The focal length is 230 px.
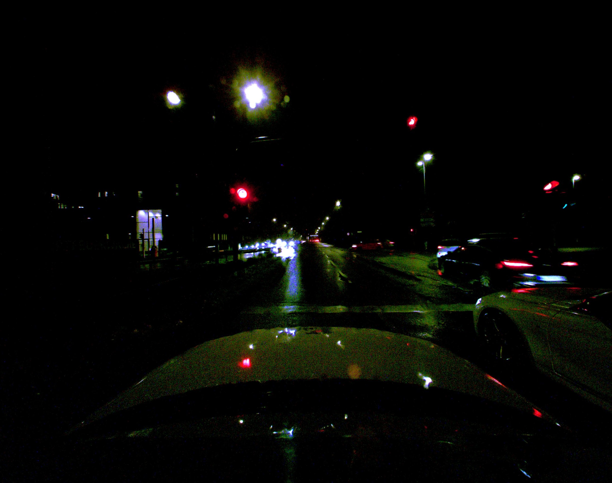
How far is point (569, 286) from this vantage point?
8.70 feet

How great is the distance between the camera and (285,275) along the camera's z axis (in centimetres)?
1028

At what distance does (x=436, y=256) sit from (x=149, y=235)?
102 ft

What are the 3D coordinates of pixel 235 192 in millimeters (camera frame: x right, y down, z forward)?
(-2889, -1838, 8849)

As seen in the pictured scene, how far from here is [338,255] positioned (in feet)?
70.6

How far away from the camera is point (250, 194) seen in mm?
8899

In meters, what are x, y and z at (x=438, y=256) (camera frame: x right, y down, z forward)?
(8.64, 1.10, 15.43)

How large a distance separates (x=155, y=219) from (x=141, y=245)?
724 centimetres

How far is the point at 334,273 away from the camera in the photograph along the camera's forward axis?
10641 millimetres

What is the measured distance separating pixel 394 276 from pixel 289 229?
110 ft

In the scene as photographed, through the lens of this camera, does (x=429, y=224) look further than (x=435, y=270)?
Yes

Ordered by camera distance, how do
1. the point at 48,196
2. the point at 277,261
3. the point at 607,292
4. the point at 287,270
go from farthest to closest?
the point at 277,261
the point at 287,270
the point at 48,196
the point at 607,292

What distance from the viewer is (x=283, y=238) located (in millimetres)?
42123

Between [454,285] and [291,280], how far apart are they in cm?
573

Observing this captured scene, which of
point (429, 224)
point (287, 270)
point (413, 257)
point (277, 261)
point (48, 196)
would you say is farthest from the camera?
point (429, 224)

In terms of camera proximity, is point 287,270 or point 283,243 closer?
point 287,270

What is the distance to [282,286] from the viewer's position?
775 centimetres

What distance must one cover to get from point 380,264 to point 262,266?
6965 millimetres

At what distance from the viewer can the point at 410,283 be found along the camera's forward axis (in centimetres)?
791

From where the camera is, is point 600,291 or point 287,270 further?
point 287,270

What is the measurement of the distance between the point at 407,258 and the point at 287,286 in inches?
492

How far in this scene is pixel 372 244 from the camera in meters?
27.7

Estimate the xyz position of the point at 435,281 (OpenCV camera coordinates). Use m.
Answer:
(4.44, 1.45, 8.12)
